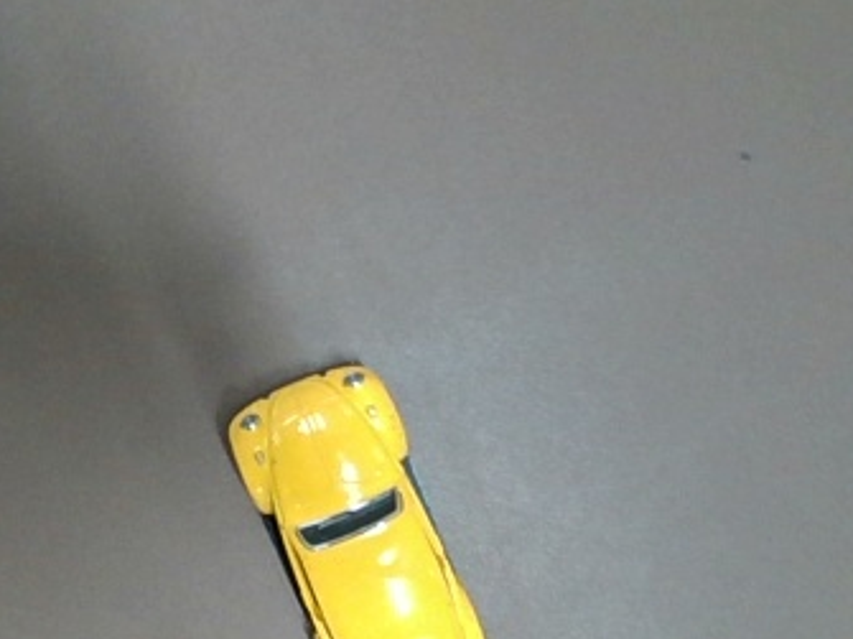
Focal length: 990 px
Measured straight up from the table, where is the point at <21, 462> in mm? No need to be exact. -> ~0 mm
